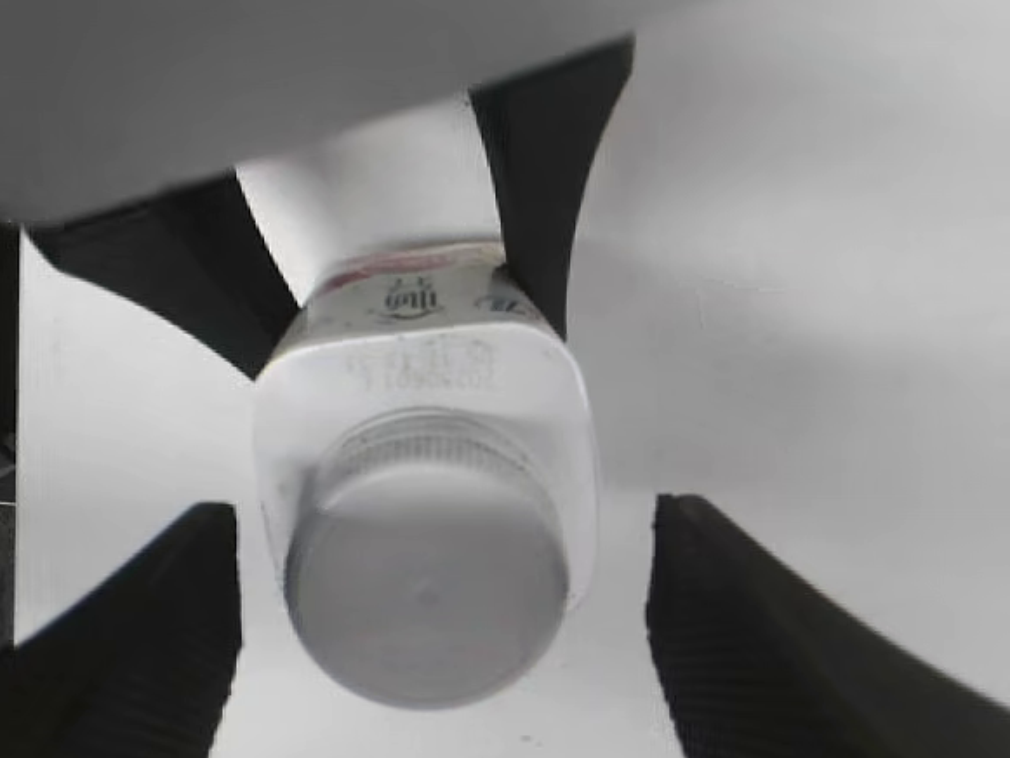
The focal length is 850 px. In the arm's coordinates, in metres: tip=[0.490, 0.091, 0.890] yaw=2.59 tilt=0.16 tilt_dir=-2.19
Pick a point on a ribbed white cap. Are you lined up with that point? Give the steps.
Ribbed white cap: pixel (423, 600)
Going straight down, the gripper lands at: (449, 564)
Gap right in the picture ≈ -0.004 m
Gap up in the picture ≈ -0.001 m
Picture right, in the arm's axes = (cos(yaw), sin(yaw)) = (cos(2.59), sin(2.59)) = (-0.852, 0.524)
Picture up, in the arm's axes = (-sin(yaw), cos(yaw)) = (-0.524, -0.852)
Move = gap right · picture right + gap up · picture up = -0.004 · (-0.852, 0.524) + (-0.001) · (-0.524, -0.852) = (0.004, -0.001) m
New position = tip + move = (0.490, 0.091) + (0.004, -0.001) = (0.494, 0.090) m
Length of the move = √(0.004² + (-0.001)²) = 0.004 m
Lined up (within 0.02 m)? 0.004 < 0.02, so yes
